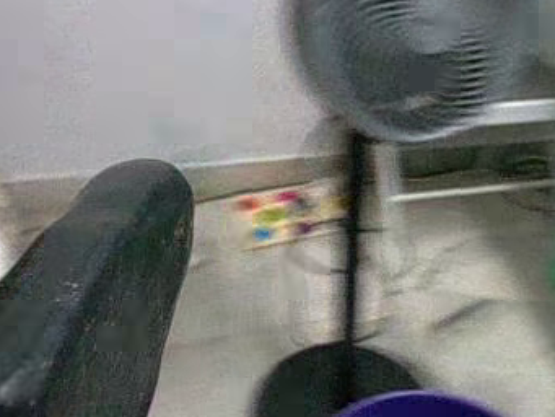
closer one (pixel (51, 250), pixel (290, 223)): Pixel (51, 250)
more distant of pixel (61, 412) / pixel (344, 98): Pixel (344, 98)
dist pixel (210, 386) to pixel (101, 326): 1060 mm
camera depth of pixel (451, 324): 1205 mm
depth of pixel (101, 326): 69 mm
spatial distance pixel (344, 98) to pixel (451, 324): 710 mm
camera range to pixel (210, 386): 1090 mm
